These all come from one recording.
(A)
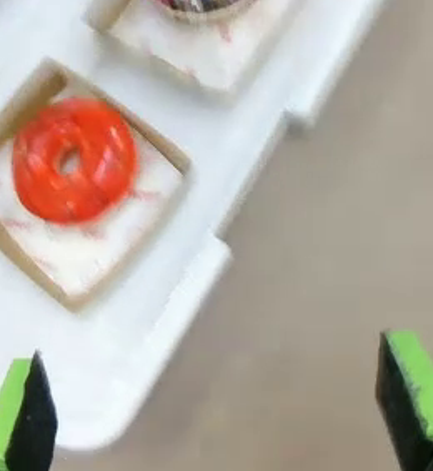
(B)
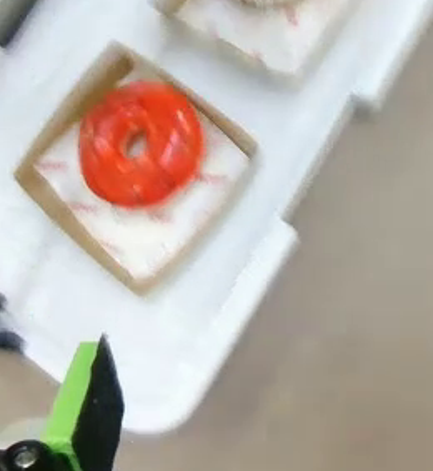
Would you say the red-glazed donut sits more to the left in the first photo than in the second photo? yes
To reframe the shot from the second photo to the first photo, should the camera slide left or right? right
